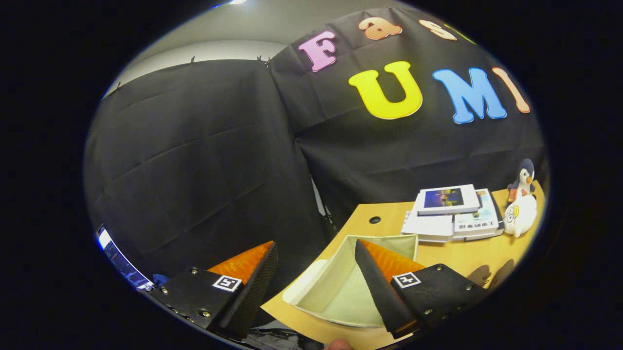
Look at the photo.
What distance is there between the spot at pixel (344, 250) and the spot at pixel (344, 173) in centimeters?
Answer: 60.4
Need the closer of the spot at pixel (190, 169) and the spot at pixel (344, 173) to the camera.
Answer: spot at pixel (190, 169)
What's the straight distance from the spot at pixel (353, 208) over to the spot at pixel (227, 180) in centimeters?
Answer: 78.2
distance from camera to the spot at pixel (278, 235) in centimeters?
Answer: 85.7
